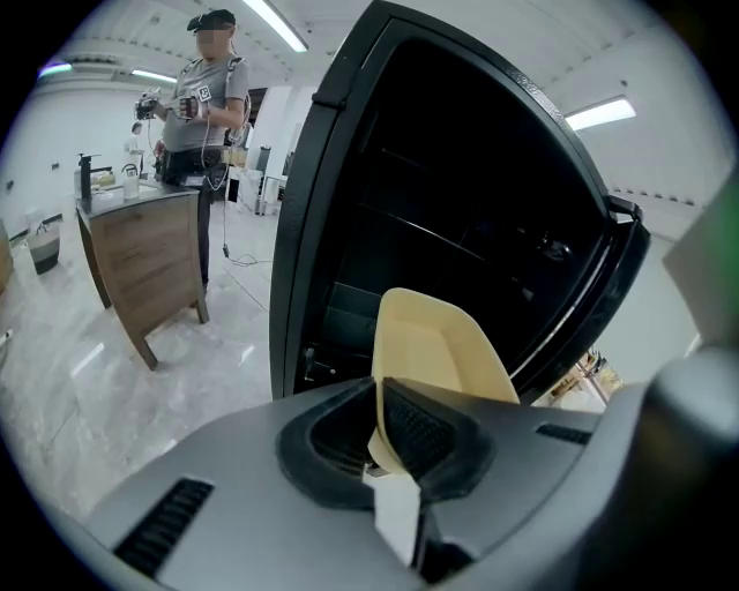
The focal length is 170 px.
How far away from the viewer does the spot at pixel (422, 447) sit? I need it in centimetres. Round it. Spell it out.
Seven centimetres.
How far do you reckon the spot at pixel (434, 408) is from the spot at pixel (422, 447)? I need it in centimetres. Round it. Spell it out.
Two centimetres.
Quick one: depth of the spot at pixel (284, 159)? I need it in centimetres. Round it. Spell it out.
Two hundred fifty-two centimetres.
